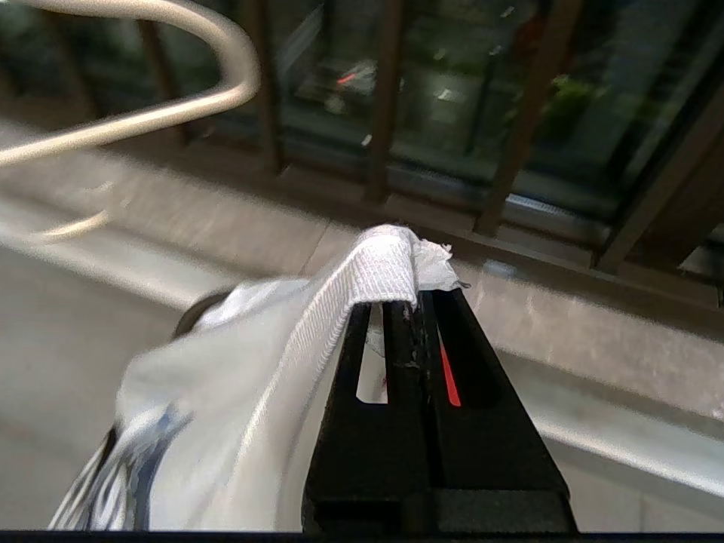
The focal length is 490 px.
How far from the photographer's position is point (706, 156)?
39.7cm

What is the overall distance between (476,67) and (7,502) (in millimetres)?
795

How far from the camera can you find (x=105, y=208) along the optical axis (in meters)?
0.615

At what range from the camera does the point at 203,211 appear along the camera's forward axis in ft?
1.999

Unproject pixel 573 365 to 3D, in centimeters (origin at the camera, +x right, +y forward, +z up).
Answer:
(21.5, 49.8, -9.5)

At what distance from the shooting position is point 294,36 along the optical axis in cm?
46.6

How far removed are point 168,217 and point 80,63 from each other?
0.208m

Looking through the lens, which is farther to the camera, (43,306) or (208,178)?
(43,306)

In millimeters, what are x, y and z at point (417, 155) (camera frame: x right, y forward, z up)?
(59, 524, 123)

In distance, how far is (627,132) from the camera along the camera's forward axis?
0.432 m

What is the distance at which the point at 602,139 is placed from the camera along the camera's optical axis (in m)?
0.445

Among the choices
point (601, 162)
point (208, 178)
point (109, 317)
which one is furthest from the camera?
point (109, 317)

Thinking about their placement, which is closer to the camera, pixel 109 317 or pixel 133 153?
pixel 133 153

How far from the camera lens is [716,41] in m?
0.353

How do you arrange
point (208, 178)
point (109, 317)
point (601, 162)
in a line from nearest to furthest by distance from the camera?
1. point (601, 162)
2. point (208, 178)
3. point (109, 317)

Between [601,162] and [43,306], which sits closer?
[601,162]

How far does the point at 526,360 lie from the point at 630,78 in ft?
0.908

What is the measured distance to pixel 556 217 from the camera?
52.8cm

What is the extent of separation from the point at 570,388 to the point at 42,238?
2.650 ft

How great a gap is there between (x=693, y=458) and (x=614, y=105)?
44.0cm

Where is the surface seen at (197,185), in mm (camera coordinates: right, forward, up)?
(-209, 630, 111)

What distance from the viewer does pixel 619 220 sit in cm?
47.2

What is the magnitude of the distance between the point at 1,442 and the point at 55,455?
0.285ft
